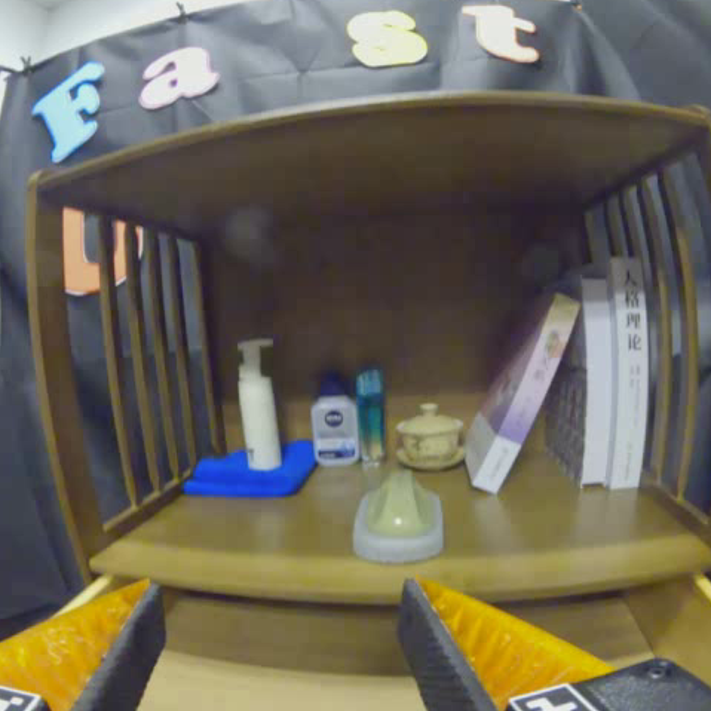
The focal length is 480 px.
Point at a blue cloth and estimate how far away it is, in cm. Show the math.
Position in the image: (223, 477)
Opposite edges: (185, 485), (315, 463)
Apparent span = √((315 - 185)² + (485 - 463)²) = 132 px
Real span ≈ 16.2 cm
Distance from the camera = focal length × real span / apparent span = 480 × 16.2 / 132 = 58.9 cm
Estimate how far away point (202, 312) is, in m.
0.67
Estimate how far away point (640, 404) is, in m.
0.39
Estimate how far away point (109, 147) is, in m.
1.05
